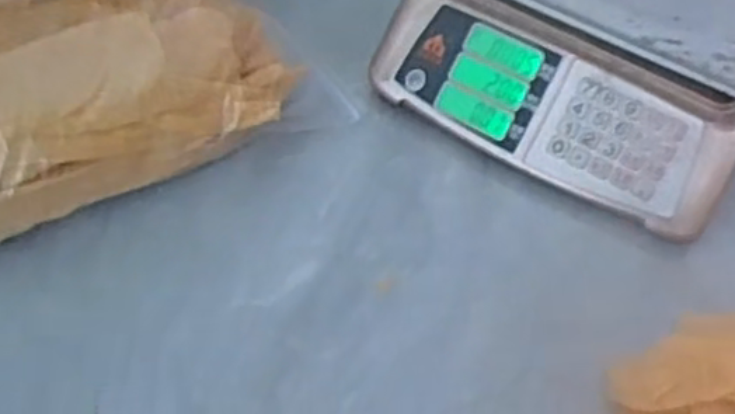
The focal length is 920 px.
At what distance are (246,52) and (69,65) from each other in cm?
14.6

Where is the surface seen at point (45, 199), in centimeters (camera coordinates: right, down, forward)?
(-26.6, -0.5, 79.2)

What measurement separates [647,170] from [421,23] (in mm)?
249

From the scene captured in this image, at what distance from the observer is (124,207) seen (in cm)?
86.3

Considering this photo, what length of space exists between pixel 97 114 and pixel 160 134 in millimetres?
52

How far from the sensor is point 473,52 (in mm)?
847

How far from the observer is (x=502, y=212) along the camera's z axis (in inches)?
32.89

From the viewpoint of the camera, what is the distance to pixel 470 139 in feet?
2.77

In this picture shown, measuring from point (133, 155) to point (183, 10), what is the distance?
12.8 centimetres

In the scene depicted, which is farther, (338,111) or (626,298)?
(338,111)

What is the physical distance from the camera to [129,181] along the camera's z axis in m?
0.81

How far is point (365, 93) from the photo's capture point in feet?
2.96

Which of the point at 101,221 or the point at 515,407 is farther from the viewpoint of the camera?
the point at 101,221

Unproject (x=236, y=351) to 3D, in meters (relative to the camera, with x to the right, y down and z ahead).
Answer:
(-0.108, 0.122, 0.778)

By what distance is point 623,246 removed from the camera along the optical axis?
79.8 centimetres

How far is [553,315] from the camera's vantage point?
30.81 inches

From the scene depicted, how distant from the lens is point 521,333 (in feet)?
2.55

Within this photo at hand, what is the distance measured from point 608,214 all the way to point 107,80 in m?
0.44

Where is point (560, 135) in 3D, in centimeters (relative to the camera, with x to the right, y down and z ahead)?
(17.5, -6.4, 81.8)

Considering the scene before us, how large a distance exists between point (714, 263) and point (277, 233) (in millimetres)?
392

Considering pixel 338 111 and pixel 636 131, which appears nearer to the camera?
pixel 636 131
